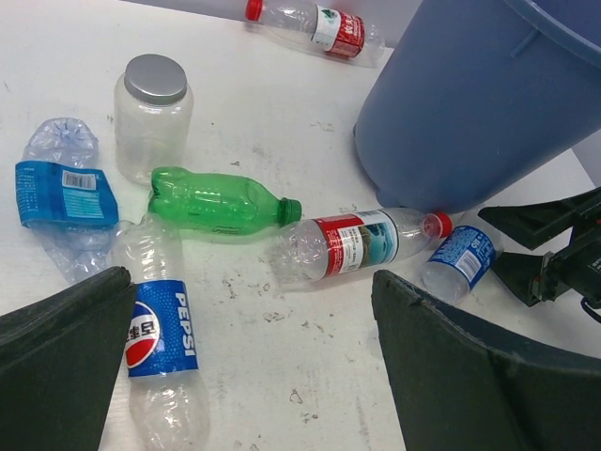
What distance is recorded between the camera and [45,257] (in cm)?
35.7

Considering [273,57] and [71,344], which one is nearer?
[71,344]

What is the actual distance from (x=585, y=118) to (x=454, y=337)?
14.58 inches

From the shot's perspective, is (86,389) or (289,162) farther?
(289,162)

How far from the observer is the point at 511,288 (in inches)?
20.97

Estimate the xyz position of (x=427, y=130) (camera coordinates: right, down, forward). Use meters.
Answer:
(0.129, -0.097, 0.429)

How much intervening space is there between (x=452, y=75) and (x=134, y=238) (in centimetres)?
32.1

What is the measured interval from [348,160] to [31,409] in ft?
1.690

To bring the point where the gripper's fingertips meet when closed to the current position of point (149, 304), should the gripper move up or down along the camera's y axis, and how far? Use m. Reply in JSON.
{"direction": "down", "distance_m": 0.045}

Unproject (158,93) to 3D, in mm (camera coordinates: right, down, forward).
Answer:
(-122, -113, 338)

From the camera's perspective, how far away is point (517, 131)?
38.6 centimetres

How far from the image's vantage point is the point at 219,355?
1.226ft

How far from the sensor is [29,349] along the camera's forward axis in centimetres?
7.9

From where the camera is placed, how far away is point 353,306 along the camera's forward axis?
17.85 inches

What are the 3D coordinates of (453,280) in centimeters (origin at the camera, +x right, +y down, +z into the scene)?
(16.6, 6.0, 46.1)

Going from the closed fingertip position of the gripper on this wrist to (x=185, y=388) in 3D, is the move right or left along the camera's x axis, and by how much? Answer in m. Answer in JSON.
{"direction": "left", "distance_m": 0.071}

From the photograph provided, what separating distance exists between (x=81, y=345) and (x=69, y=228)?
29.7cm

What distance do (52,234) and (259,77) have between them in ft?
1.200

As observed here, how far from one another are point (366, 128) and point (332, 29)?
218 mm

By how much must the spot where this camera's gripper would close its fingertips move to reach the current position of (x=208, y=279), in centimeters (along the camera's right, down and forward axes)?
(-7.5, 3.6, 25.9)

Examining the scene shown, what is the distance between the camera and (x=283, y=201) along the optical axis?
0.443m

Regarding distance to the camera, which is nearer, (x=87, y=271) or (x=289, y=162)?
(x=87, y=271)

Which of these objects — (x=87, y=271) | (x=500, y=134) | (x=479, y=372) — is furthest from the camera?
(x=500, y=134)

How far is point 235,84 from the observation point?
558mm

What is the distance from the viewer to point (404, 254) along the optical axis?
47.0cm

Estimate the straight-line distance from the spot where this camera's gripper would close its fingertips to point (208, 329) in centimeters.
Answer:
25.7

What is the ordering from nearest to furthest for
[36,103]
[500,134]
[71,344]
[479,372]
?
[479,372], [71,344], [500,134], [36,103]
